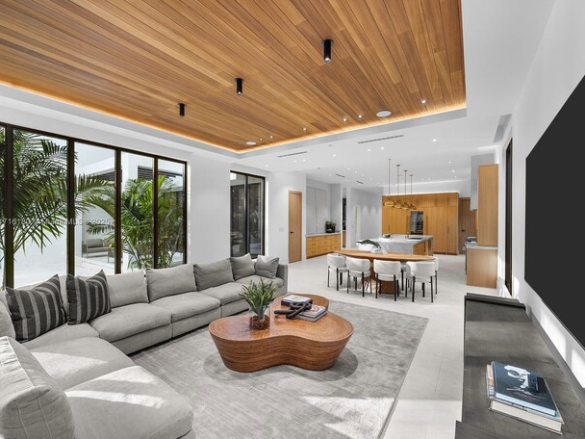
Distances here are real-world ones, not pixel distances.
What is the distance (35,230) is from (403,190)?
12.7 metres

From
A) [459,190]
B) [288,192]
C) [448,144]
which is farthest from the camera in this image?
[459,190]

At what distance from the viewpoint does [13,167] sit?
395cm

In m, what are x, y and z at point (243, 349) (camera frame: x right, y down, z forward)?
(-0.44, 1.19, 2.64)

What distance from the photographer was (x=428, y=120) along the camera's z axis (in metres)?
4.42

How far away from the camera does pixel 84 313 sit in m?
2.95

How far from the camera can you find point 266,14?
7.45 ft

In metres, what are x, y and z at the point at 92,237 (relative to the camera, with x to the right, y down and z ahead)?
(-3.29, 0.30, 4.83)

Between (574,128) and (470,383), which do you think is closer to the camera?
(574,128)

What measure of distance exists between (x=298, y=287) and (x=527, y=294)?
425 cm

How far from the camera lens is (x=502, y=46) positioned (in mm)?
2396

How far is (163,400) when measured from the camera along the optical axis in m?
1.66

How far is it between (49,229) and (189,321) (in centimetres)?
263

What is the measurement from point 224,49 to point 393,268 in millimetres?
4206

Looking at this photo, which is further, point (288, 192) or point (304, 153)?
point (288, 192)

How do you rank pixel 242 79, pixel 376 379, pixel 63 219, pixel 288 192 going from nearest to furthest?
pixel 376 379 < pixel 242 79 < pixel 63 219 < pixel 288 192

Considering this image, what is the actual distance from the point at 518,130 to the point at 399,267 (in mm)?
2703

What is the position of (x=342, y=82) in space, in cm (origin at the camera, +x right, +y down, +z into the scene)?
(57, -159, 339)

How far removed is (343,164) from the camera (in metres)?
7.78

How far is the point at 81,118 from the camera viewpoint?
4.20 meters

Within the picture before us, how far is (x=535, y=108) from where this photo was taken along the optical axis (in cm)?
242

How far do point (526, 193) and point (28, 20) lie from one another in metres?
4.17

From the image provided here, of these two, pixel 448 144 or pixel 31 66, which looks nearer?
pixel 31 66
